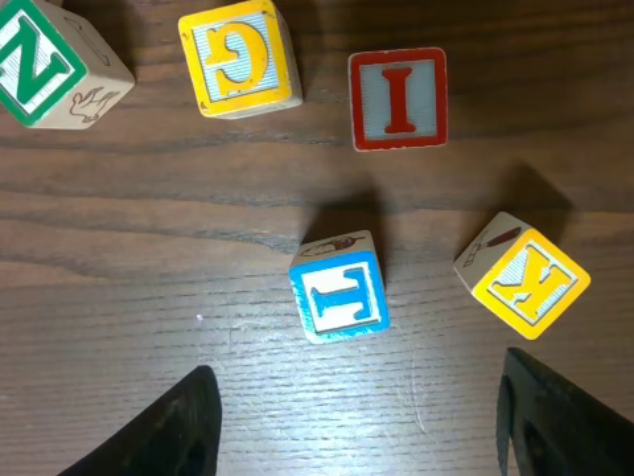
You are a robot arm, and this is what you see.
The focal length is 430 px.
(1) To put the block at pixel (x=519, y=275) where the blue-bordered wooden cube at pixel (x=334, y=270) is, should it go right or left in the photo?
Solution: left
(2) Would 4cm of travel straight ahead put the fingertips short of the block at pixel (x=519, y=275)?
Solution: yes
